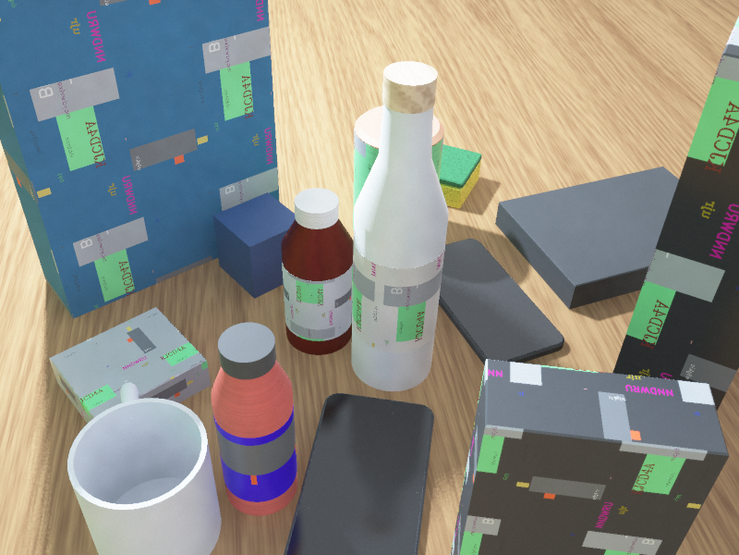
[INFO] the bottle near x=399, y=239 ↔ the cube near x=253, y=242 distance (centimeters): 17.0
[INFO] the cube near x=253, y=242 z-depth (centimeters): 59.1
[INFO] lens-to-mug near x=142, y=470 distance (centimeters): 47.4
[INFO] true distance the spot at pixel x=558, y=410 to the mug near x=142, y=470 (centimeters): 27.8
[INFO] closer one (the spot at pixel x=624, y=284, the bottle near x=399, y=239): bottle near x=399, y=239
[INFO] shallower of the spot at pixel x=240, y=441 and the spot at pixel x=467, y=519: spot at pixel x=467, y=519
[INFO] the spot at pixel x=266, y=219 distance from viewpoint (centimeters): 61.4
[INFO] the spot at pixel x=42, y=0 depth from viewpoint (centimeters): 45.8
